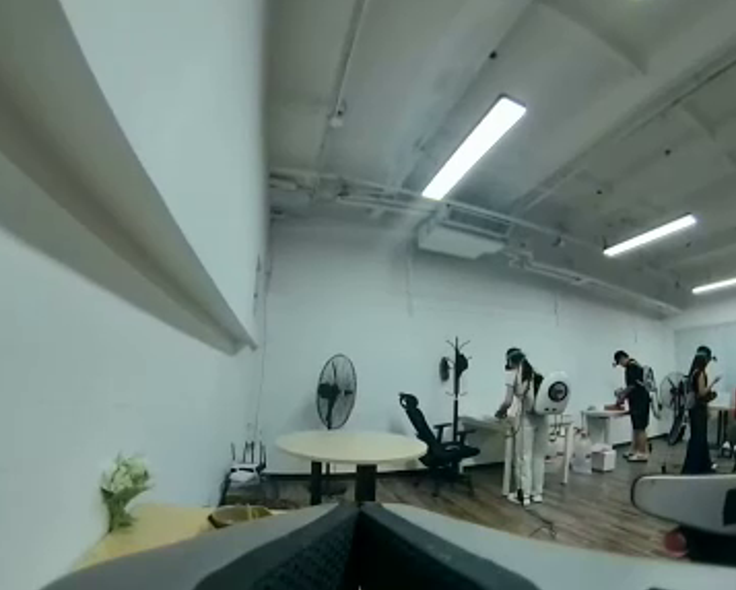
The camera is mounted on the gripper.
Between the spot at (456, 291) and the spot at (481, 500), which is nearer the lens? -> the spot at (481, 500)
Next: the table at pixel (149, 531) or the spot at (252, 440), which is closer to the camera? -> the table at pixel (149, 531)
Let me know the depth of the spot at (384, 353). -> 3.69 m
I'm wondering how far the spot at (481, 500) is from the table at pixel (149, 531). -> 3.03 m
